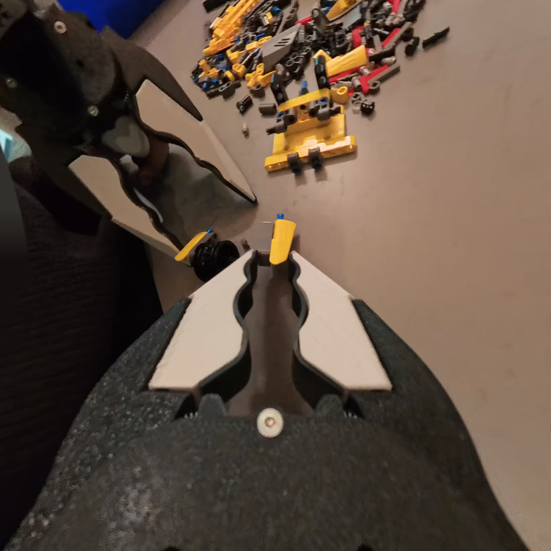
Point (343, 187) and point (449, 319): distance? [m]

0.105 metres

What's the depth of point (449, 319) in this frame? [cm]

11.8 centimetres

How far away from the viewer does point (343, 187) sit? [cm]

16.4 centimetres

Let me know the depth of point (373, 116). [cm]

17.0 centimetres

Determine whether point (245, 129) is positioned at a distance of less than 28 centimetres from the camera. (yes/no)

yes

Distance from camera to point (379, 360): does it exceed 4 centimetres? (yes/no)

yes

